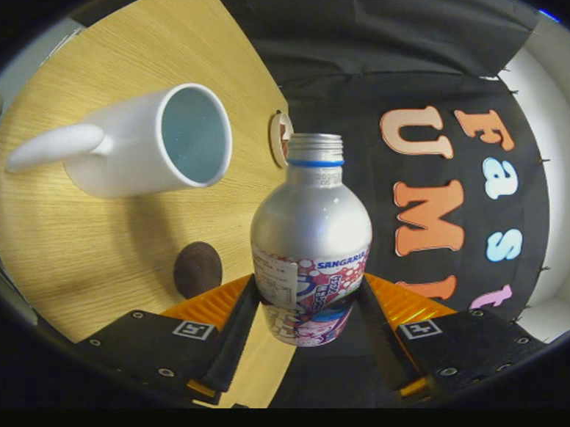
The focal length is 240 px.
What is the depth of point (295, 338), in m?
0.128
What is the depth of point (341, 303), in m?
0.121
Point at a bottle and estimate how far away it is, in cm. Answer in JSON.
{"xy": [310, 230], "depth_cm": 10.4}
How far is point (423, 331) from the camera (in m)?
0.065
